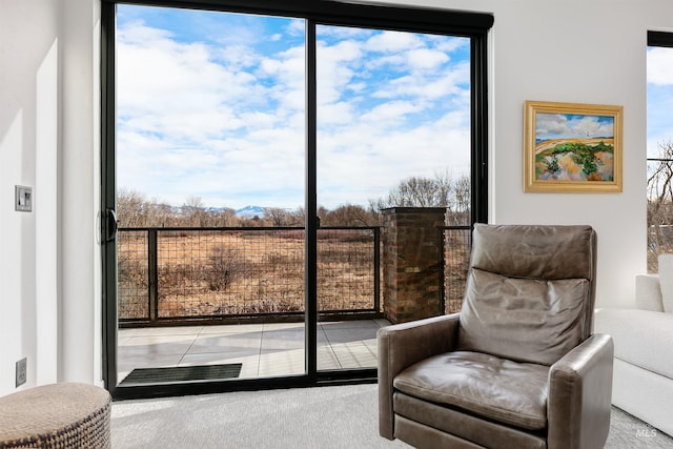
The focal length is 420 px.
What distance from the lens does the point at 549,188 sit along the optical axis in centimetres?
294

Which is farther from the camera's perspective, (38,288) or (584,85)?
(584,85)

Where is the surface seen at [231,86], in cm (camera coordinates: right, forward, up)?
(-84, 339, 110)

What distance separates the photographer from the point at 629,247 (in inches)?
120

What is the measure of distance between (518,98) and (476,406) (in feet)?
7.14

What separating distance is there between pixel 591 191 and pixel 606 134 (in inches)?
16.7

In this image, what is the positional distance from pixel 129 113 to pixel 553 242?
2.76 metres

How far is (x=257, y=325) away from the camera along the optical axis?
386 centimetres

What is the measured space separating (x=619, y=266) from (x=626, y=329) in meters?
0.85

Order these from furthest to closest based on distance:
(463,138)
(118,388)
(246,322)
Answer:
1. (246,322)
2. (463,138)
3. (118,388)

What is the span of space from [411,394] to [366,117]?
1.84 metres

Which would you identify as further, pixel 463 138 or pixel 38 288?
pixel 463 138

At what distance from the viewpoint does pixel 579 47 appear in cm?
298

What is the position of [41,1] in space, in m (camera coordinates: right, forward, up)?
(-1.50, 2.16, 1.14)

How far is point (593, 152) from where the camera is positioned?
2.98 metres

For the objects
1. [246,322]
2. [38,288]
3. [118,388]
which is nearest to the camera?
[38,288]

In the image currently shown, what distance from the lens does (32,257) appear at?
6.80 feet

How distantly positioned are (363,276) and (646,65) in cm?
254

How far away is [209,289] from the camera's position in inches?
153

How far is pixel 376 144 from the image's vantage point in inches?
115

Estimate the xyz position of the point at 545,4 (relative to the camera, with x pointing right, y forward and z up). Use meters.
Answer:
(1.45, 2.94, 1.52)

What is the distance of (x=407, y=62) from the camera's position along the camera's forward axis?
294 centimetres

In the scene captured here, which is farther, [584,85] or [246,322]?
[246,322]
